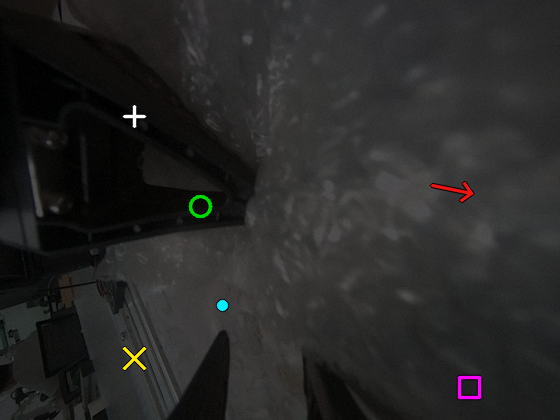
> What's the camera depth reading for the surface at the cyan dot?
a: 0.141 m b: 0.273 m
a
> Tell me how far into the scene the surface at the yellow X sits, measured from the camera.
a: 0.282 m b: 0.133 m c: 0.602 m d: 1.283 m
a
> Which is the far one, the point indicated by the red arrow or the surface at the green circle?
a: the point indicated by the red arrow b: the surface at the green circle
b
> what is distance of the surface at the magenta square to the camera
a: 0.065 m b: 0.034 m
a
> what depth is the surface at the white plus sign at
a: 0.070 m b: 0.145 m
a
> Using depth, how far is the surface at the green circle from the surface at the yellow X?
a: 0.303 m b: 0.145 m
a
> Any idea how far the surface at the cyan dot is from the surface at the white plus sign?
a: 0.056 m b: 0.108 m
b
